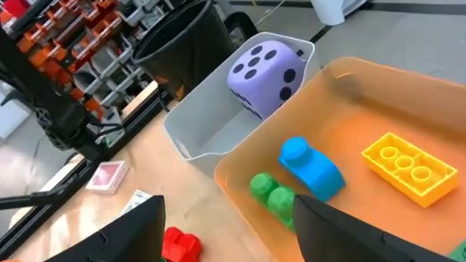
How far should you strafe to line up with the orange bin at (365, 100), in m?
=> 0.167 right
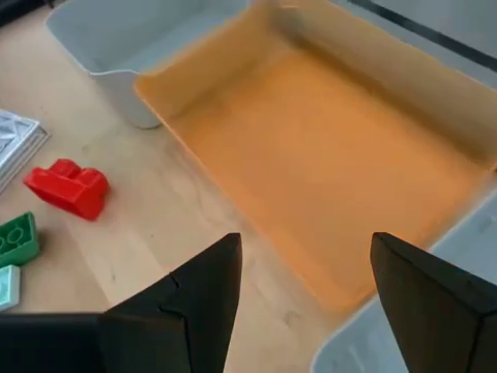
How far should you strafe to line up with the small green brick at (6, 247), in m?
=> 0.232 left
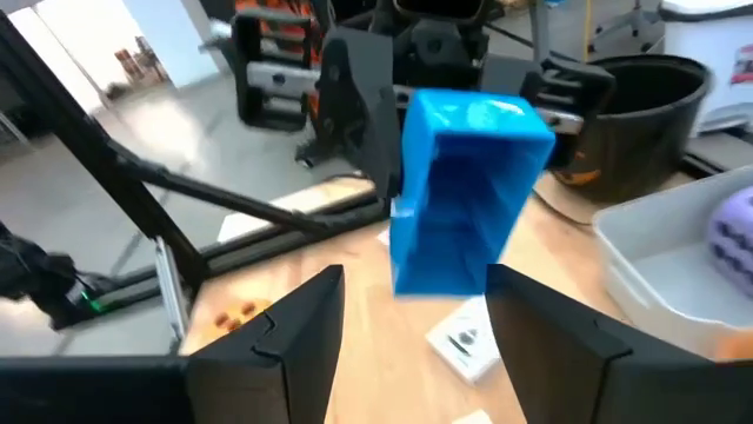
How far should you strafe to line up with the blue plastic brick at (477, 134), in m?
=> 0.014 right
